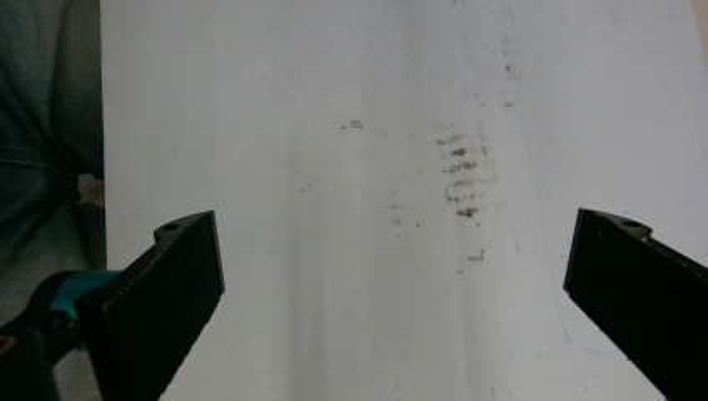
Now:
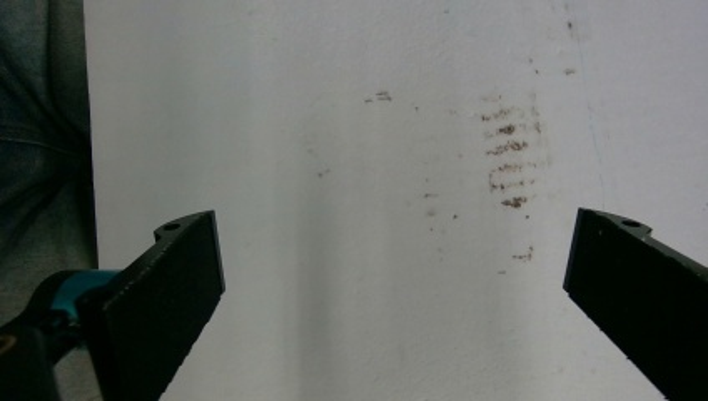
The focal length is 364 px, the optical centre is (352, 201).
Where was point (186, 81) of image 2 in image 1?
[188, 110]
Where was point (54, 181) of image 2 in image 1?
[55, 199]
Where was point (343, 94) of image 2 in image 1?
[322, 122]
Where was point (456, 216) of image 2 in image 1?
[419, 224]
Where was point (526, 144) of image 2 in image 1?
[476, 164]
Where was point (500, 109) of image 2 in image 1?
[453, 135]
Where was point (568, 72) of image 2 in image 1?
[508, 105]
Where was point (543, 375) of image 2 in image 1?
[496, 360]
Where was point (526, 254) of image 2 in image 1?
[479, 256]
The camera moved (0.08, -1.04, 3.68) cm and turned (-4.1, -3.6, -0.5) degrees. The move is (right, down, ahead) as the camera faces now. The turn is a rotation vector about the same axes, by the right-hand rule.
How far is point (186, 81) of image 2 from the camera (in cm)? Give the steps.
In image 1: (188, 110)
Lens distortion: small
Corrected for the turn = (188, 110) rotated by (4.1, 3.6, 0.5) degrees = (213, 83)
Parallax in x = 213 - 186 = 27 px
Pixels from centre = 213 - 352 = -139 px
Depth = (focal length × move right - pixels from centre × move ahead) / parallax = (364 × 0.08 - (-139) × 3.68) / 27 = (29.12 - (-511.52)) / 27 = 540.64 / 27 = 20.0 cm
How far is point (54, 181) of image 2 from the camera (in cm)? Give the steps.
In image 1: (55, 199)
Lens distortion: small
Corrected for the turn = (55, 199) rotated by (4.1, 3.6, 0.5) degrees = (91, 171)
Parallax in x = 91 - 54 = 37 px
Pixels from centre = 91 - 352 = -261 px
Depth = (focal length × move right - pixels from centre × move ahead) / parallax = (364 × 0.08 - (-261) × 3.68) / 37 = (29.12 - (-960.48)) / 37 = 989.6 / 37 = 26.7 cm
